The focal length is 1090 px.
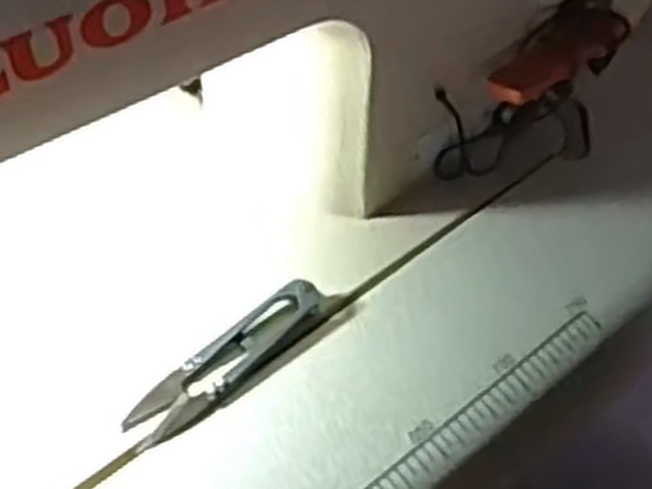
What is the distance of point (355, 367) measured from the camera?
0.482m

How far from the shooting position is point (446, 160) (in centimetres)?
54.3

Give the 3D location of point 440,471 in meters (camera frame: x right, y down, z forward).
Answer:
(0.049, 0.096, 0.458)

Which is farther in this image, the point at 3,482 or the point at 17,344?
the point at 17,344

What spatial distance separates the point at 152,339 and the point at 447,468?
0.473 feet

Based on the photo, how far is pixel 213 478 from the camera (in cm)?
44.8

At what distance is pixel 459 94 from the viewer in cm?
50.7

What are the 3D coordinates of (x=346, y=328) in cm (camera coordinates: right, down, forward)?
(1.0, 3.8, 49.4)

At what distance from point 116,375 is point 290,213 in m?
0.114

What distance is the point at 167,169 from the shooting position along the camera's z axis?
0.567 metres

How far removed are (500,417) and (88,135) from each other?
0.257 metres

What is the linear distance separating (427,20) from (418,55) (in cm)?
1.7

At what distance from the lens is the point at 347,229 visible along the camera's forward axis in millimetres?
527

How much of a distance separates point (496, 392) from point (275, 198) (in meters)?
0.149

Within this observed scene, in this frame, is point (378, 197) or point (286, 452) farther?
point (378, 197)

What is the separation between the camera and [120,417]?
0.465 meters

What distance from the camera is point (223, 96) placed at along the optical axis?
56.3 centimetres

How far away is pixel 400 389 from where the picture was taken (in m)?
0.475

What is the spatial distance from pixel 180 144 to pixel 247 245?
0.078m

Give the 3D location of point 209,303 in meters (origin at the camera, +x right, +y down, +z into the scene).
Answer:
(-0.053, 0.027, 0.503)

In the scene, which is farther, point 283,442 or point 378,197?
point 378,197
